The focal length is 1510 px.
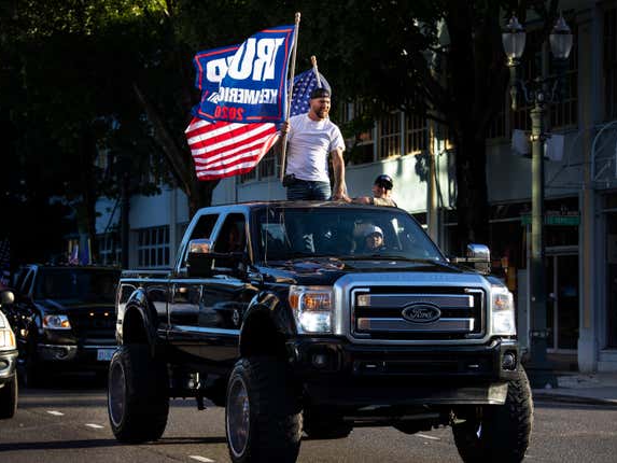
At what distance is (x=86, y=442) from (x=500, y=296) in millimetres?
4823

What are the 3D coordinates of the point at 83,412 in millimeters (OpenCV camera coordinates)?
(-2437, 1965, 16367)

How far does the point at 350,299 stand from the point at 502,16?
20348 mm

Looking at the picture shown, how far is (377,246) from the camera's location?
1100cm

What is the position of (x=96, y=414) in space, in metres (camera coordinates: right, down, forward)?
(-2.28, 1.96, 16.24)

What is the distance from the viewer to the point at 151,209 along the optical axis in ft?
165

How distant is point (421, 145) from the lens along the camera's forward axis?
1305 inches

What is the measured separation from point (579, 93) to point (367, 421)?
19.0 meters

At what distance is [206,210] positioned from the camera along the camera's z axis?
40.3ft

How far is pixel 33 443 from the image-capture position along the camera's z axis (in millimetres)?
13077

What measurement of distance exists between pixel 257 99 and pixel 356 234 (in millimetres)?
5282

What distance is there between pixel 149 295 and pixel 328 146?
6.81 ft

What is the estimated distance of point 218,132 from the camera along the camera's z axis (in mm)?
18105

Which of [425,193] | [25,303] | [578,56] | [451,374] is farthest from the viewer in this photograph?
[425,193]

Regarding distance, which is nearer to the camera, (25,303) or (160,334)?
(160,334)

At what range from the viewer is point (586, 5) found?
27361mm

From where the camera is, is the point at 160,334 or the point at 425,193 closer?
the point at 160,334

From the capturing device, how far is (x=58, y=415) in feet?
52.6

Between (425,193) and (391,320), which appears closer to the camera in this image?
(391,320)

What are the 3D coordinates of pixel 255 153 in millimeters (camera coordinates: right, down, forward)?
(-601, -890, 17209)

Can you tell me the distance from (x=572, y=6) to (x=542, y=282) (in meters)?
7.39

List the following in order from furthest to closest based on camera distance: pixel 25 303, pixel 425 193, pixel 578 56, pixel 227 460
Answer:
pixel 425 193, pixel 578 56, pixel 25 303, pixel 227 460

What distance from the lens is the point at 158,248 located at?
49829 mm
